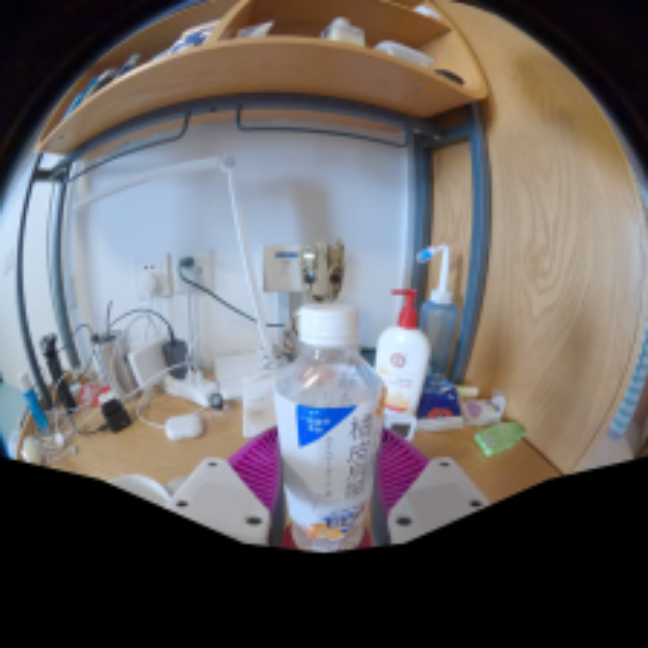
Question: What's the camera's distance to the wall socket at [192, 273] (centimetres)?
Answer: Approximately 42.5 centimetres.

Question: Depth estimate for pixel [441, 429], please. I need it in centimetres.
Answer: Around 32.3 centimetres.

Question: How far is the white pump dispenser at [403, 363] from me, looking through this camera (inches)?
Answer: Its depth is about 12.7 inches.

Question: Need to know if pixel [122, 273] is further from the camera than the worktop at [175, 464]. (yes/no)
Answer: yes

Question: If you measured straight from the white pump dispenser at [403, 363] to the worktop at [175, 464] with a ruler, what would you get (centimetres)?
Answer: The distance is about 33.6 centimetres.

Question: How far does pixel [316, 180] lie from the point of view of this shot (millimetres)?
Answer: About 442 millimetres from the camera.

